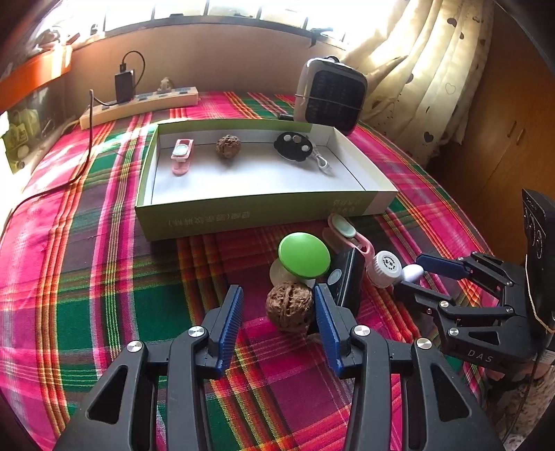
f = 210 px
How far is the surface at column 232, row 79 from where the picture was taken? The surface at column 232, row 79 appears at a camera distance of 45.4 cm.
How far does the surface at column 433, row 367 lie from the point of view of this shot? The depth of the surface at column 433, row 367 is 5.0 cm.
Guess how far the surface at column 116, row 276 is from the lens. The camera is separated from the surface at column 116, row 276 by 11.9 cm.
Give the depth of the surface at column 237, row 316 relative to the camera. The z-distance from the camera to the surface at column 237, row 316 is 9.8 cm.
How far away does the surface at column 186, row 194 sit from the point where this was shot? The surface at column 186, row 194 appears at a camera distance of 18.0 cm.
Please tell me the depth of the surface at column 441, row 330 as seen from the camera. Along the camera's viewing axis, the surface at column 441, row 330 is 10.0 cm out.
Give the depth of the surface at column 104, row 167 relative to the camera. The surface at column 104, row 167 sits 18.5 cm from the camera.
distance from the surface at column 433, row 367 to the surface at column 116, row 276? The actual distance between the surface at column 433, row 367 and the surface at column 116, row 276 is close to 18.5 cm.
